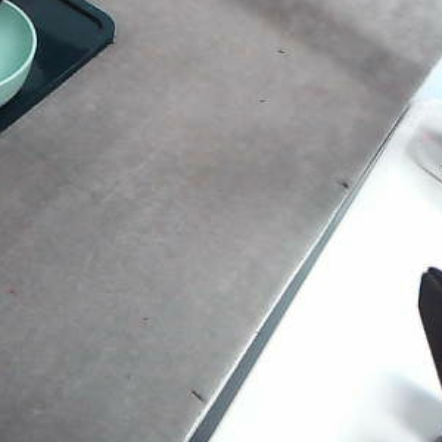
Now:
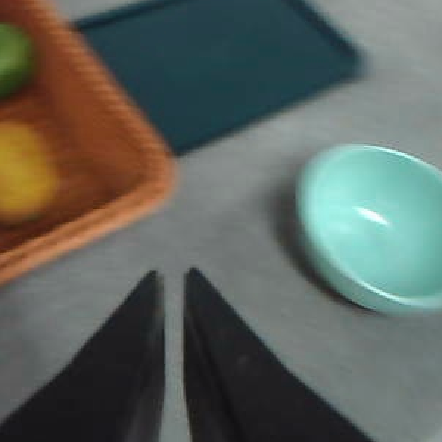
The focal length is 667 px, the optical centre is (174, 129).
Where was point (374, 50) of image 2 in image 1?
[122, 14]
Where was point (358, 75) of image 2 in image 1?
[113, 42]
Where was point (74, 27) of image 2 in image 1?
out of view
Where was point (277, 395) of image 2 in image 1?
on the gripper
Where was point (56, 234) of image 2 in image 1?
out of view
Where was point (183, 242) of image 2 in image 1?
out of view
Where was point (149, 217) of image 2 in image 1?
out of view
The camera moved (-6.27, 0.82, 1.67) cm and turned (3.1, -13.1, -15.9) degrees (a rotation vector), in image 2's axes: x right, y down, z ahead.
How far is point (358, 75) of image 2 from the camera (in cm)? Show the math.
In image 1: (113, 42)
Lens distortion: small
Corrected for the turn = (113, 42) rotated by (-3.1, 13.1, 15.9) degrees = (286, 85)
Shift in x = 286 − 358 = -72 px
Pixels from centre = 286 − 174 = 112 px
Depth = (focal length × move right − pixels from centre × move ahead) ÷ shift = (667 × (-6.27) − 112 × 1.67) ÷ (-72) = (-4182.09 − 187.04) ÷ (-72) = -4369.13 ÷ (-72) = 60.7 cm
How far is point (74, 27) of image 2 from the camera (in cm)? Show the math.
In image 1: out of view, so can't triangulate
Depth ≈ 58.5 cm
